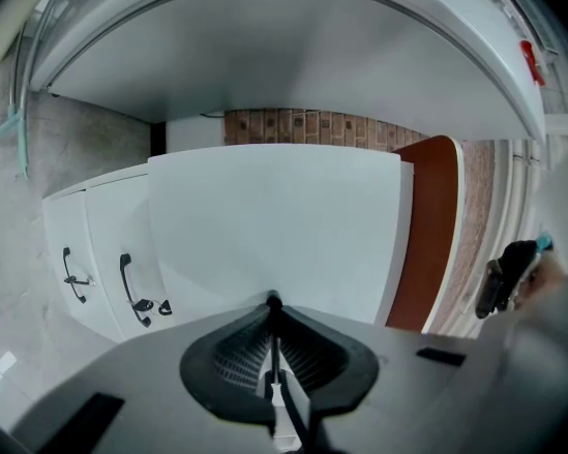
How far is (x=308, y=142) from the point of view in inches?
25.60

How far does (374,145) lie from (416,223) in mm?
705

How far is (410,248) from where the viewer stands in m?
0.172

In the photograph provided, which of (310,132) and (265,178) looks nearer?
(265,178)

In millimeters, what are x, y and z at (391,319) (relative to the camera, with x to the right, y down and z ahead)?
(162, 137, 190)

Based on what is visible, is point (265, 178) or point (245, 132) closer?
point (265, 178)

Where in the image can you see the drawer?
(111, 235)

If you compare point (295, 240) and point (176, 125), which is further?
point (176, 125)

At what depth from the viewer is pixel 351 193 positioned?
11.0cm

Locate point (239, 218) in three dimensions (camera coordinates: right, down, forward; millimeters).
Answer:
(-31, -6, 107)

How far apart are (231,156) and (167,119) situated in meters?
0.744

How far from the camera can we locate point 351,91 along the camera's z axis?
0.389 meters

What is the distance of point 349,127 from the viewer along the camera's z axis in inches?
25.18

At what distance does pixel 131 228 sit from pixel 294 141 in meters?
0.676

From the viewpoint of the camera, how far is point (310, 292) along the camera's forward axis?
117 mm

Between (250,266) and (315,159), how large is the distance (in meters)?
0.090

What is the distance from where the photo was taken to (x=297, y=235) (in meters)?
0.112

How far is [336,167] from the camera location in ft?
0.350
